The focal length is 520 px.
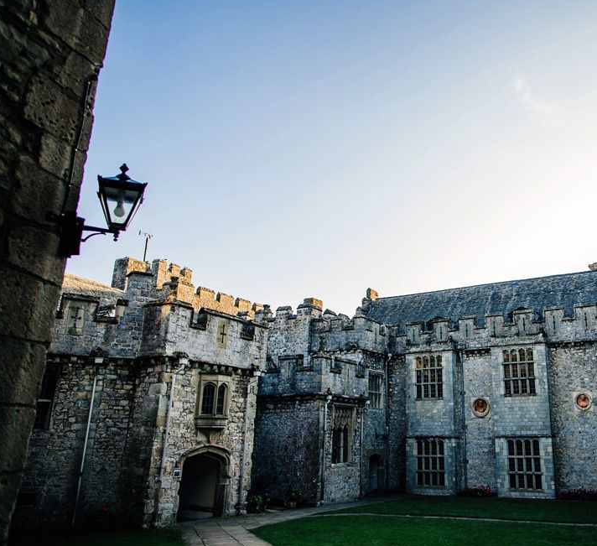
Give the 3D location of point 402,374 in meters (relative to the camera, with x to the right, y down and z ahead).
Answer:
(6.09, 5.96, 30.33)

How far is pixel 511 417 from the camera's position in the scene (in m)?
26.3

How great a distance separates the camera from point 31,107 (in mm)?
4468

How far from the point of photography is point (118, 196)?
6.06m

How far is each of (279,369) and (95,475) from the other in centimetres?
1013

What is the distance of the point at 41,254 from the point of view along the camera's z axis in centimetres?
445

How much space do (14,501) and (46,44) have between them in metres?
3.90

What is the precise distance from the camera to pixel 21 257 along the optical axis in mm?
4263

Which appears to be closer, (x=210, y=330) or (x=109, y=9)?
(x=109, y=9)

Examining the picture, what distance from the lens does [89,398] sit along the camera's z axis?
16.2 meters

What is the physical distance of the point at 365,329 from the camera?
29.3m

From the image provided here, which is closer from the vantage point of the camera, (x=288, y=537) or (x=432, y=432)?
(x=288, y=537)

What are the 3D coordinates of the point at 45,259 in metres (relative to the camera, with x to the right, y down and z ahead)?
(-2.19, -0.12, 4.49)

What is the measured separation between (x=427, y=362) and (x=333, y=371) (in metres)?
7.93

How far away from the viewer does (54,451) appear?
1526cm

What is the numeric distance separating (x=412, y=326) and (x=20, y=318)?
91.9 ft

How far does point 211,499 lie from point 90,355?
7123mm

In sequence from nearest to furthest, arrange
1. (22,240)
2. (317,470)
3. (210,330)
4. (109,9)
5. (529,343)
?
(22,240)
(109,9)
(210,330)
(317,470)
(529,343)

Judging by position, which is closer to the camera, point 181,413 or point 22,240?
point 22,240

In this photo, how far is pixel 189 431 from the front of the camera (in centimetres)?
1716

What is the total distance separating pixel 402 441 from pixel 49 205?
91.9ft

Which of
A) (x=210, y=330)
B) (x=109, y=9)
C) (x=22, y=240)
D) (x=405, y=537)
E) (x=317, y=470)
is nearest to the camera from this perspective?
(x=22, y=240)

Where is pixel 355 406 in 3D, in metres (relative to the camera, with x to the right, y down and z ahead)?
(2.76, 6.50, 25.15)
